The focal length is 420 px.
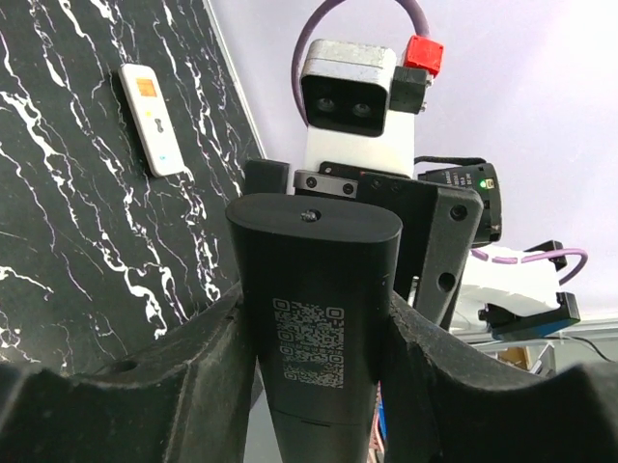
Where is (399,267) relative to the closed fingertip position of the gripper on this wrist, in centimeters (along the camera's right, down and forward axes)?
(4.4, 0.0, 6.5)

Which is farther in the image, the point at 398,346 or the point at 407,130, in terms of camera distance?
the point at 407,130

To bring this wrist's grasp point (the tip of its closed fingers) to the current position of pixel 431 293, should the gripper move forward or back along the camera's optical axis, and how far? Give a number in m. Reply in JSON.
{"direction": "forward", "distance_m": 0.041}

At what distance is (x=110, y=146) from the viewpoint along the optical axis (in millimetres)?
467

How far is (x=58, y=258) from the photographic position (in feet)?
1.277

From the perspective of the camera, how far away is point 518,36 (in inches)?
24.40

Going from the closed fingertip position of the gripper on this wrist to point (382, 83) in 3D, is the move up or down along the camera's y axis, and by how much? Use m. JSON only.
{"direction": "up", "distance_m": 0.085}

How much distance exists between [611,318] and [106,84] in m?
0.900

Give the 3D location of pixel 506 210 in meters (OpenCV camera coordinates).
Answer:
(0.358, -0.037, 0.741)

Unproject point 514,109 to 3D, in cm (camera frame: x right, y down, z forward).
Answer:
(33.4, -19.8, 66.4)

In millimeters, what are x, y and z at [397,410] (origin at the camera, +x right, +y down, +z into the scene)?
(22, 44, 101)

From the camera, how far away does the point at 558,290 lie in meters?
0.437

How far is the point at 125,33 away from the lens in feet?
1.700

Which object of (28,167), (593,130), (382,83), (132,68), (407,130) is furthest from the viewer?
(593,130)

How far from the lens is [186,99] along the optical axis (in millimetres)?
605

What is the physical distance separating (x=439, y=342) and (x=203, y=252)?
517mm

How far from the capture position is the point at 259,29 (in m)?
0.751

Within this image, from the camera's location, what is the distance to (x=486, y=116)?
0.683 metres

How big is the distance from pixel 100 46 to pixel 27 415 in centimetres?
54.1

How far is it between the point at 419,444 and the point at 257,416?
1.922 ft

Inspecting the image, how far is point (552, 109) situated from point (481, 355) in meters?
0.701

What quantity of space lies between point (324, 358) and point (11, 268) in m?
0.335

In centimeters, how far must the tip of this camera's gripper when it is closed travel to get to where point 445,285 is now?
7.5

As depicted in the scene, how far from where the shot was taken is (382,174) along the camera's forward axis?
0.702 ft

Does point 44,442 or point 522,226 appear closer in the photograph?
point 44,442

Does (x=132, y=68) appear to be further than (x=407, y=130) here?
Yes

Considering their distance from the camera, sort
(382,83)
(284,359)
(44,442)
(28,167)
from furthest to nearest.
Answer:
(28,167) → (382,83) → (284,359) → (44,442)
